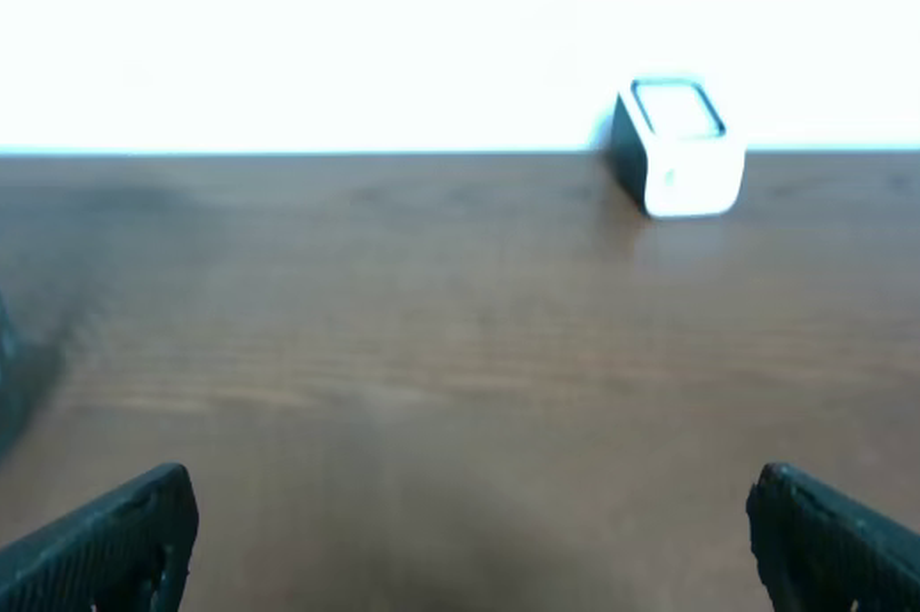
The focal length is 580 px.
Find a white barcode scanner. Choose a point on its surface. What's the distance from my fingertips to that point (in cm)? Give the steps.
Where the fingertips would meet: pixel (462, 497), depth ≈ 9.5 cm
White barcode scanner: pixel (674, 148), depth ≈ 47.3 cm
Ahead = object depth − fingertip depth = 47.3 − 9.5 = 37.8 cm
Right of the fingertips ≈ 17.0 cm
Down from the fingertips ≈ -15.4 cm
Straight-line distance = √(ahead² + right² + down²) = √(37.8² + 17.0² + (-15.4)²) = 44.2 cm
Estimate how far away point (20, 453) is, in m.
0.291
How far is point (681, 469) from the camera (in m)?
0.295
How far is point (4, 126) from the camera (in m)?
0.564
